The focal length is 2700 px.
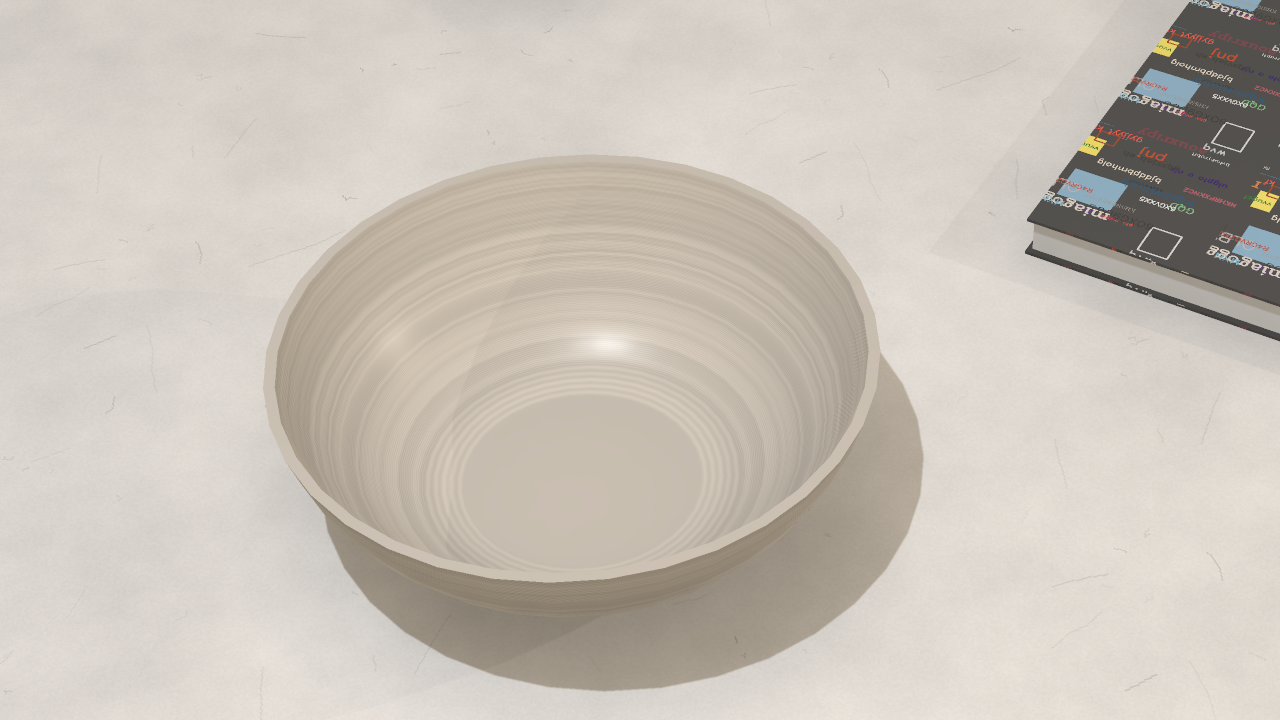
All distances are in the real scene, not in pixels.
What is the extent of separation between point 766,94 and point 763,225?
124 millimetres

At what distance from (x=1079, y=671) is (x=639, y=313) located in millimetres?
166

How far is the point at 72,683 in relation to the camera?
696 millimetres

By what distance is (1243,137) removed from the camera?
811 mm

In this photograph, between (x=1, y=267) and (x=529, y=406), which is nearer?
(x=529, y=406)

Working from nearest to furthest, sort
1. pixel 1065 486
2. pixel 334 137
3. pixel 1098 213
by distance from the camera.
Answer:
pixel 1065 486, pixel 1098 213, pixel 334 137

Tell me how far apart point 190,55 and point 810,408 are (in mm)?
278

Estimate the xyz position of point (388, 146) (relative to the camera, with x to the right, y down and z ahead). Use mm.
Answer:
(-79, -67, 849)

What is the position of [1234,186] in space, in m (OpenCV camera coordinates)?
(0.175, -0.051, 0.795)

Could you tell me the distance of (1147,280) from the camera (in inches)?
30.77

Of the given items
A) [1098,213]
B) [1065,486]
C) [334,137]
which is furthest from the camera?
[334,137]

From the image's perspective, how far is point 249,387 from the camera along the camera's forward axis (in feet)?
2.54

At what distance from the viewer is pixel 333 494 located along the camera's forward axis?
0.70 metres

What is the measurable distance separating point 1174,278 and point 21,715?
1.123ft

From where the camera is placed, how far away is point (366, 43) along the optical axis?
888 mm

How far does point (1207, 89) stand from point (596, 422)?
225 millimetres

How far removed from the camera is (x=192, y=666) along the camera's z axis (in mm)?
698

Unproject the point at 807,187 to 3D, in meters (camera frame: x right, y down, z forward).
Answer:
(0.051, -0.053, 0.825)

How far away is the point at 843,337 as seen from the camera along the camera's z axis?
718 mm

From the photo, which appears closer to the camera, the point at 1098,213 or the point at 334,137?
the point at 1098,213

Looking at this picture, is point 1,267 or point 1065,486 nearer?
point 1065,486

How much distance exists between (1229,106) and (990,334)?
11.6cm

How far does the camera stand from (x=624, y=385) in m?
0.76
